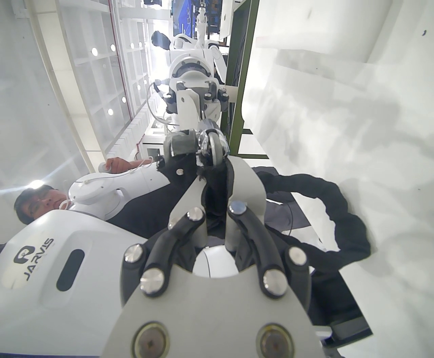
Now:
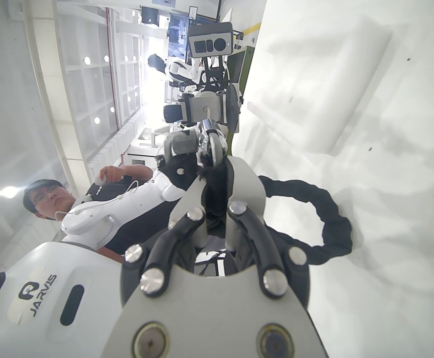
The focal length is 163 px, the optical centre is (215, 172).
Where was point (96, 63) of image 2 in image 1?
[103, 53]
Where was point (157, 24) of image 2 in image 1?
[160, 4]
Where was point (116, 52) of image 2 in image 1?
[122, 39]
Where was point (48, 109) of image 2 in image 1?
[63, 103]
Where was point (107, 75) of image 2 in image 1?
[116, 65]
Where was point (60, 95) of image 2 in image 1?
[72, 89]
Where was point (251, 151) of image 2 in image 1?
[264, 103]
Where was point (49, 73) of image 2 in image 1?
[59, 67]
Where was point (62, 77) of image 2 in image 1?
[72, 70]
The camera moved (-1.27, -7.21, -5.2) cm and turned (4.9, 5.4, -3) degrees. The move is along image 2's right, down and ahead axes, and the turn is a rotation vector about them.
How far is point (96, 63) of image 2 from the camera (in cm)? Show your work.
Same point in image 1: (103, 53)
Lens distortion: too large to triangulate
Depth ≈ 442.2 cm
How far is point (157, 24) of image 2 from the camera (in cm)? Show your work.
Same point in image 1: (160, 4)
Lens distortion: too large to triangulate
Depth ≈ 415.8 cm
